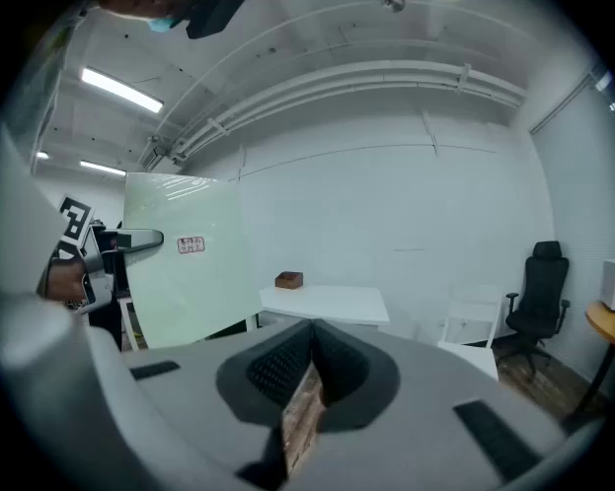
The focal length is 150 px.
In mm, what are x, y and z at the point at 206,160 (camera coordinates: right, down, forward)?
(-2067, -1751, 2479)

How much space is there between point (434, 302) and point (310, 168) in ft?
6.280

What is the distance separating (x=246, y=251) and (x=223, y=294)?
0.108 meters

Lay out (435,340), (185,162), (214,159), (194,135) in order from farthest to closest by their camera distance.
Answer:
(185,162)
(214,159)
(194,135)
(435,340)

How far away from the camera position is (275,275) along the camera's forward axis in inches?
67.62

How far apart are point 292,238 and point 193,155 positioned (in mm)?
3423

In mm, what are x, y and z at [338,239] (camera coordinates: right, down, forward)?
(306, -64, 1468)

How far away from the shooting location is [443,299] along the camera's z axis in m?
1.072

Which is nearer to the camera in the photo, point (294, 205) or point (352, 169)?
point (352, 169)

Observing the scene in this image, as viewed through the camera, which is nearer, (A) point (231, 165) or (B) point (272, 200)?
(B) point (272, 200)

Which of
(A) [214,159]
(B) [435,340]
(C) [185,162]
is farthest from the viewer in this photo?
(C) [185,162]

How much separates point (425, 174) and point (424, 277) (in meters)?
1.010

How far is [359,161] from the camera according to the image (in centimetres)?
140.1

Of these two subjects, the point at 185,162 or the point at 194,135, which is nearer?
the point at 194,135

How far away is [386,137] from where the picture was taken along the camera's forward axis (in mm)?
1294

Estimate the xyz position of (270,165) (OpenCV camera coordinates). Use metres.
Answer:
(-0.484, -1.065, 1.806)

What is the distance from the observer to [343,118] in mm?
1502

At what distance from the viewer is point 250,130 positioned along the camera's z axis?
2046 millimetres

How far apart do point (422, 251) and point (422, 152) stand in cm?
103.6

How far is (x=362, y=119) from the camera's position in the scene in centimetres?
141.0

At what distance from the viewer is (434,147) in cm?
110.3

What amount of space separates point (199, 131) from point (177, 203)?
2.531 m

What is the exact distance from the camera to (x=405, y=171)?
4.051ft
